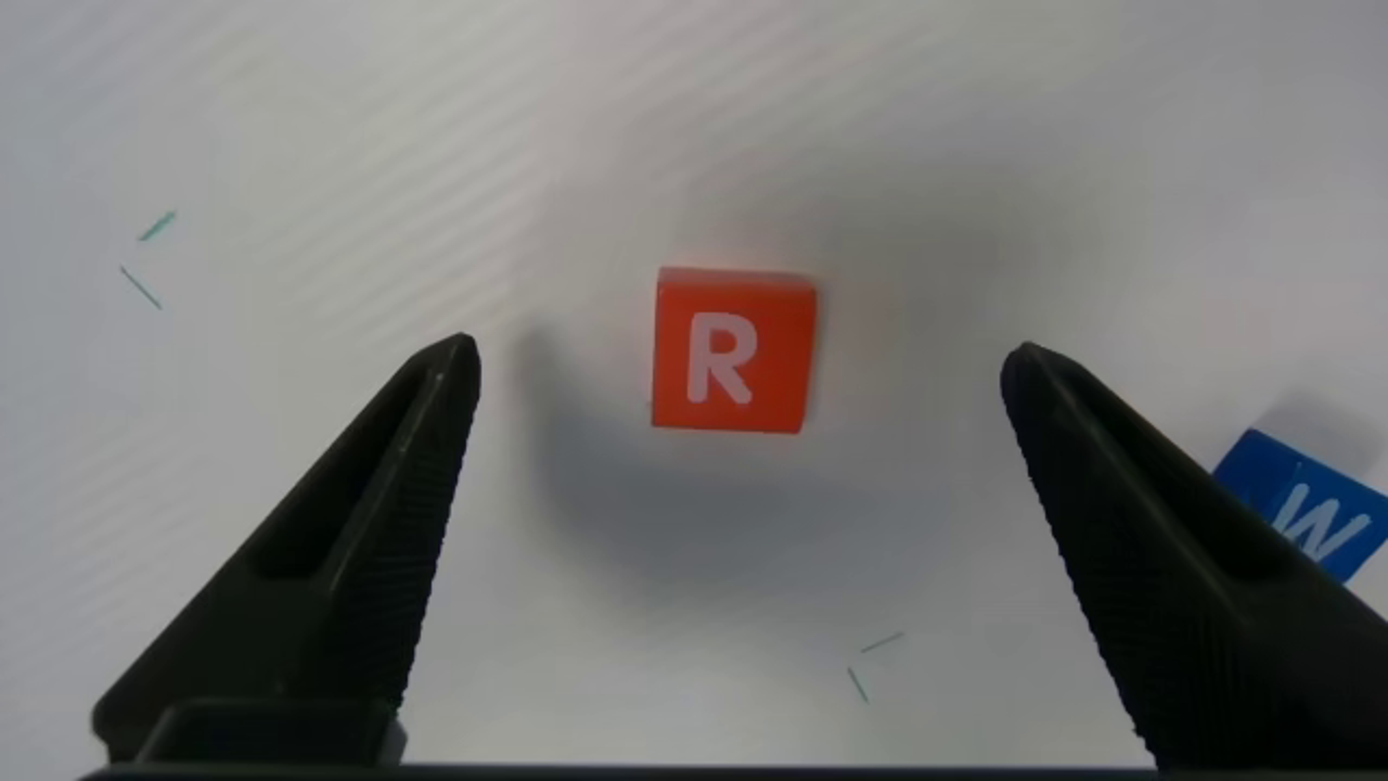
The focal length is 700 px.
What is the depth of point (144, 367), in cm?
14.7
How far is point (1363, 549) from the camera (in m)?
0.146
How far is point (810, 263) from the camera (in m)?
0.140
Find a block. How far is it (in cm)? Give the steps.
Position in the image: (734, 315)
Edge pixels: (730, 430), (738, 272)
Span in pixels = sqrt((738 - 730)^2 + (430 - 272)^2) = 158 px
Real span ≈ 3.0 cm
Distance from the camera = focal length * real span / span in pixels = 700 * 3.0 / 158 = 13.3 cm
